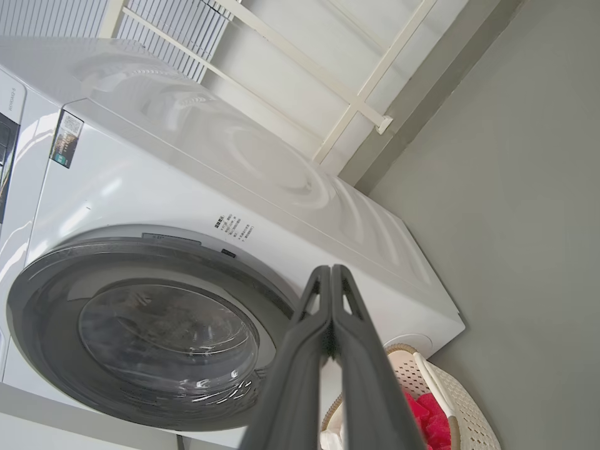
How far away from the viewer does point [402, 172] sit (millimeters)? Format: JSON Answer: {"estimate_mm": 994}
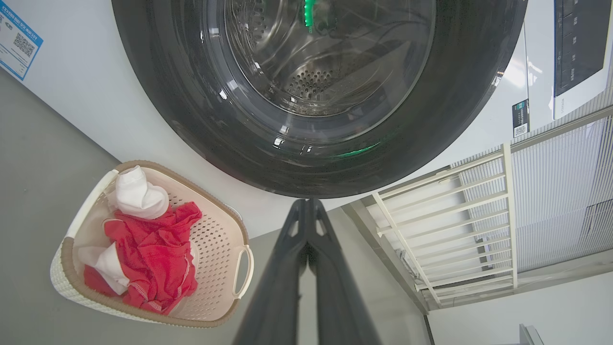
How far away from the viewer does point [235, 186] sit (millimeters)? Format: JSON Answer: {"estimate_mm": 478}
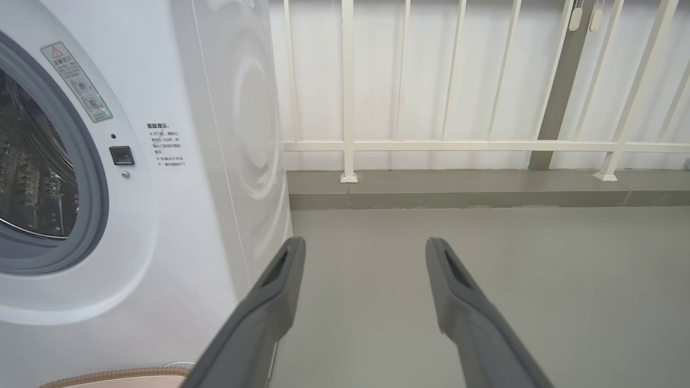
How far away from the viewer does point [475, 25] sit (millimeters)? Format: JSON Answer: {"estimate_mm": 1039}
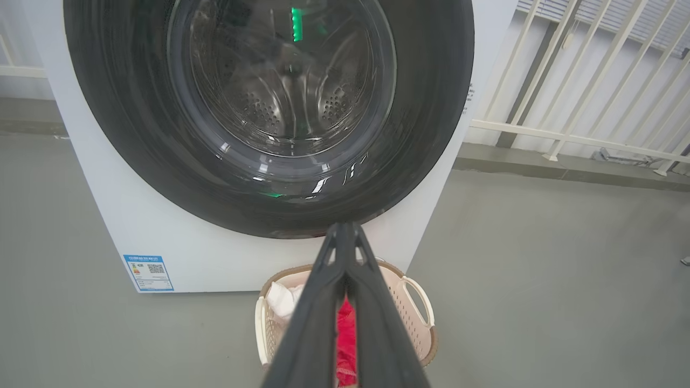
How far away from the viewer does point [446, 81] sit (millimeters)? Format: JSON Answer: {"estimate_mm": 343}
